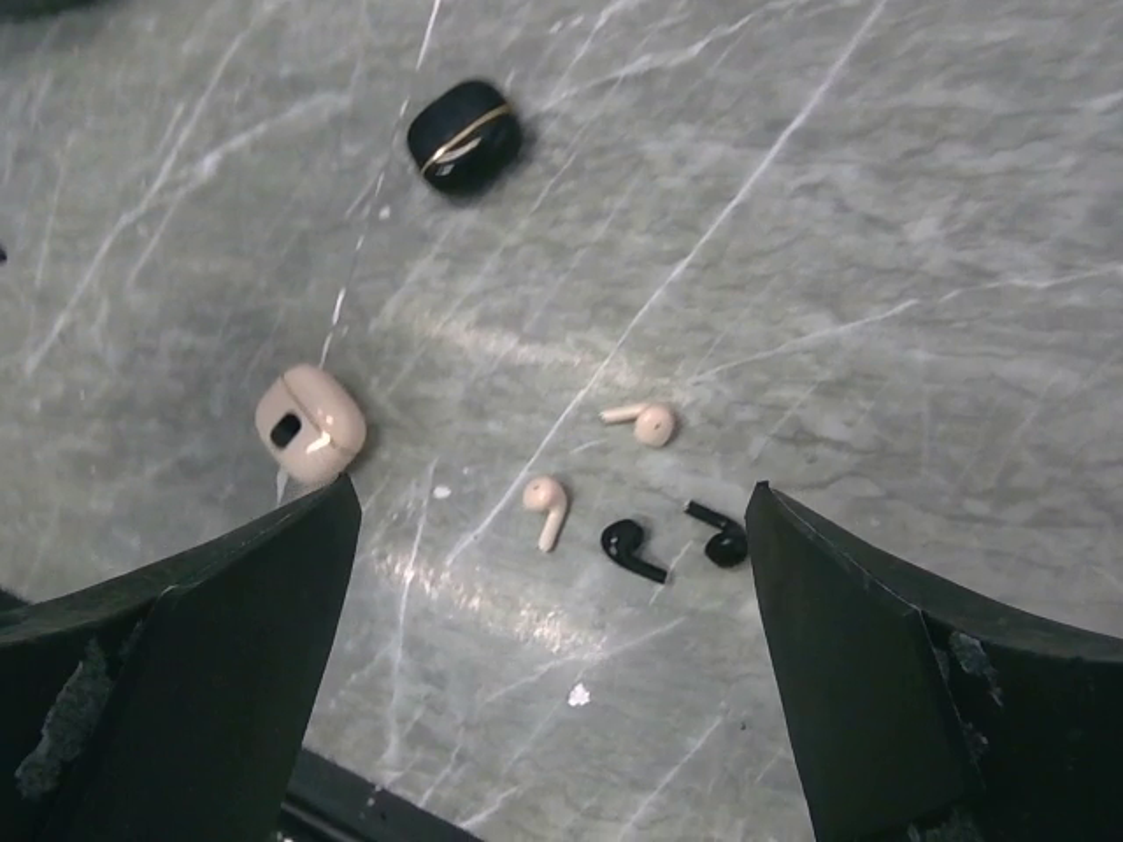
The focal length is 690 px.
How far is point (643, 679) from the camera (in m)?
0.279
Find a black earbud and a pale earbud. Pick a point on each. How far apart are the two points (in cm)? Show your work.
Black earbud: pixel (727, 548), depth ≈ 26.8 cm
Pale earbud: pixel (544, 495), depth ≈ 28.8 cm
Gap across the image ≈ 7.4 cm
Depth gap = 28.8 - 26.8 = 2.0 cm
Straight-line distance = √(gap across the image² + depth gap²) = √(7.4² + 2.0²) = 7.7 cm
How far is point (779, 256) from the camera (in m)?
0.285
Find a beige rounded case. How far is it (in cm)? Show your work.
Position in the image: (309, 421)
Opposite edges: (275, 460), (345, 390)
Size in the image = √((345 - 275)² + (460 - 390)²) = 99 px
Actual size ≈ 4.5 cm
Distance from the camera = focal length · actual size / size in the image = 690 · 4.5 / 99 = 31.4 cm
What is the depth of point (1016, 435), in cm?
25.2
